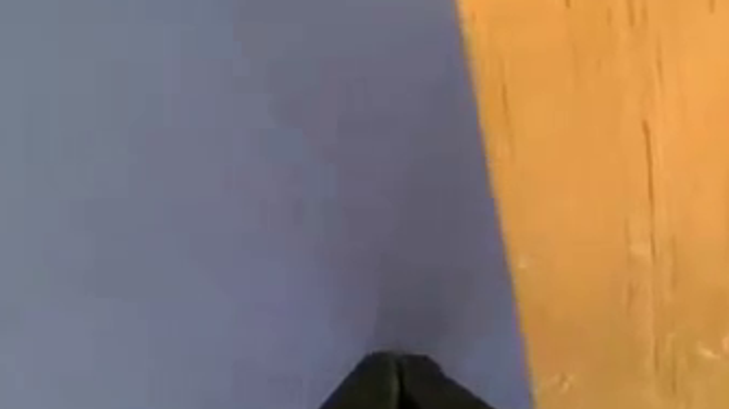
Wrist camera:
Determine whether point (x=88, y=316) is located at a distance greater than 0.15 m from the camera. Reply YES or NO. NO
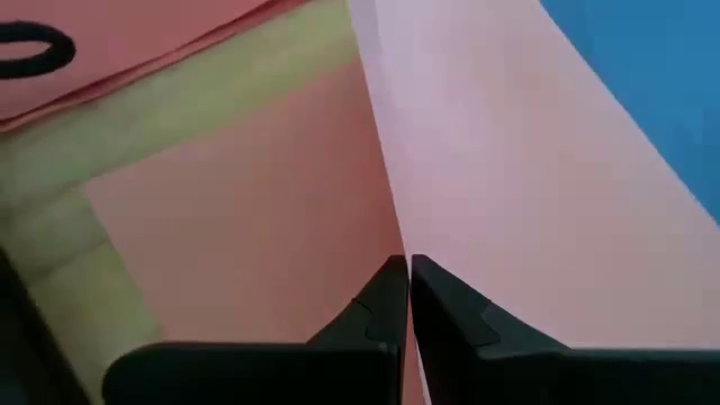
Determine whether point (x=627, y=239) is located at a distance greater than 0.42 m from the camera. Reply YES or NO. NO
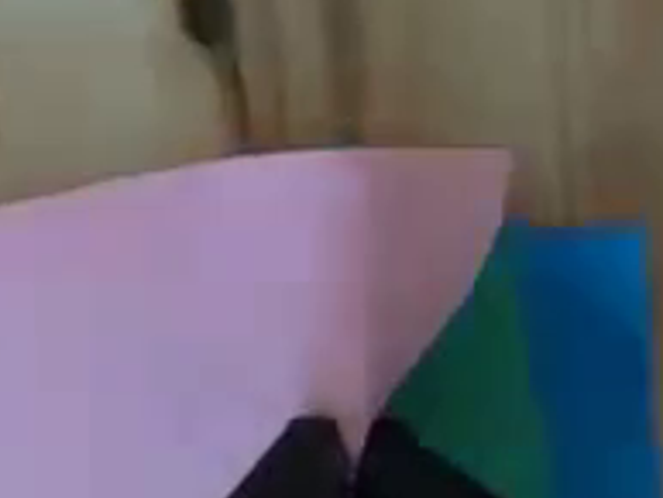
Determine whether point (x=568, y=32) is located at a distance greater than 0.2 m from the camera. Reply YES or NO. NO
